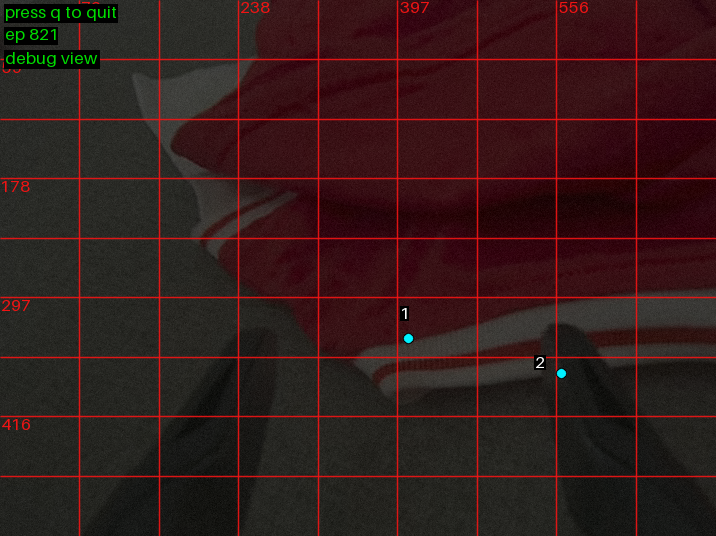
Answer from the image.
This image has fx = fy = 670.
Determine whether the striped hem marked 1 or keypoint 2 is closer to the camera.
keypoint 2

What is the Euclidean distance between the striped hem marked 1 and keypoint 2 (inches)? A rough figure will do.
2 inches

